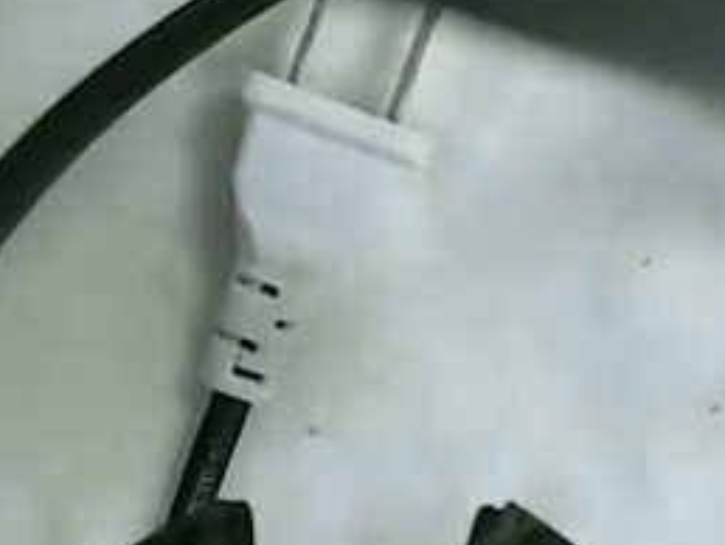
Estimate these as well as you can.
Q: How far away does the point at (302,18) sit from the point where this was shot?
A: 15.9 centimetres
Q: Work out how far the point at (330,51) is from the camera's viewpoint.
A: 15.8 centimetres
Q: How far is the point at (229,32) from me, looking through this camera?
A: 15.7 centimetres
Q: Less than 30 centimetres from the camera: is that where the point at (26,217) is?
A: yes
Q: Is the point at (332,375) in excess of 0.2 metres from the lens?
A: no
